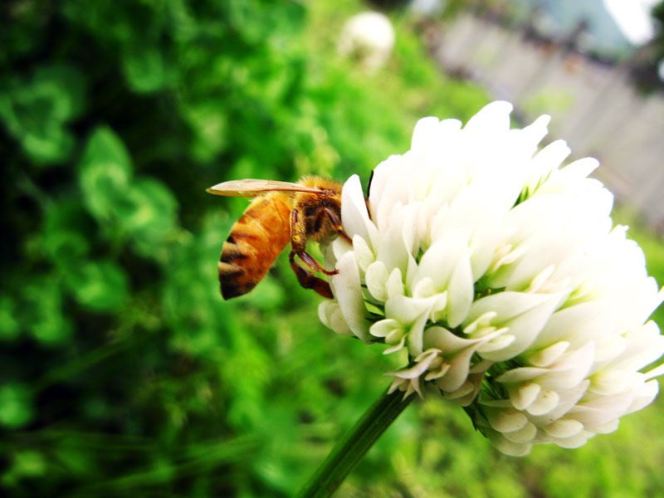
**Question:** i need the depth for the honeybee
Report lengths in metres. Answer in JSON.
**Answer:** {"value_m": 0.068}

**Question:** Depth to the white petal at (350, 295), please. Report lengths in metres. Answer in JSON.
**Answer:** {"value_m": 0.057}

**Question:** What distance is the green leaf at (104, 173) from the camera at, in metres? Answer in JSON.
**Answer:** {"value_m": 0.120}

